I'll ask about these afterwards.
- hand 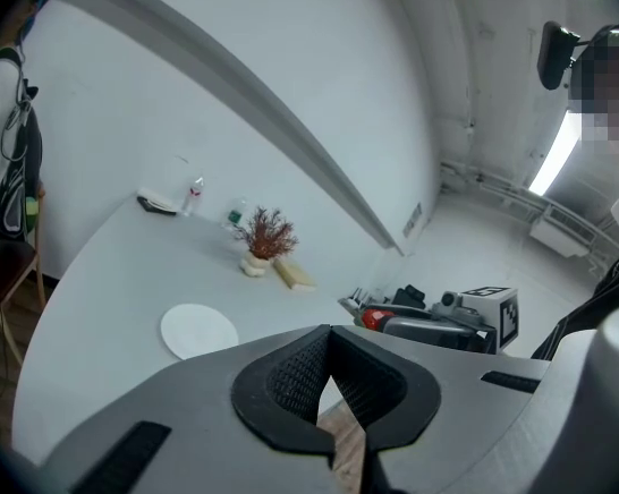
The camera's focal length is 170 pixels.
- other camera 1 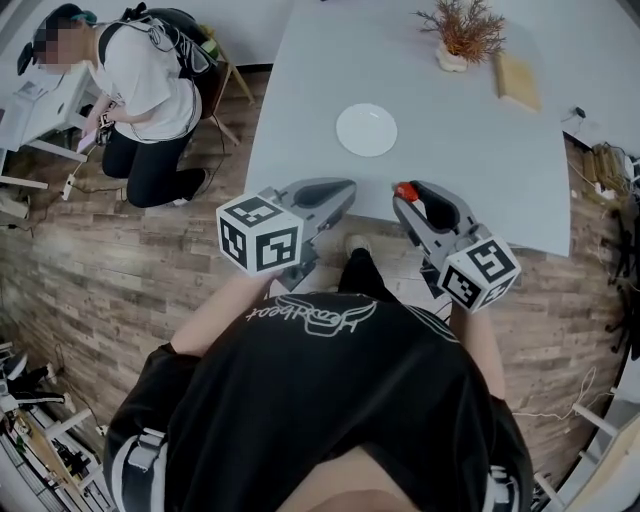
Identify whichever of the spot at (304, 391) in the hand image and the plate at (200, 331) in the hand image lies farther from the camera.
the plate at (200, 331) in the hand image
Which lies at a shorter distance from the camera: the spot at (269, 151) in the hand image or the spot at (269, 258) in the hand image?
the spot at (269, 258) in the hand image
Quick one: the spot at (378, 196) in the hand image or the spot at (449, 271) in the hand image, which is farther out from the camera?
the spot at (449, 271) in the hand image
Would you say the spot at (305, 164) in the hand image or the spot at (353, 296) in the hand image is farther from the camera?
the spot at (353, 296) in the hand image
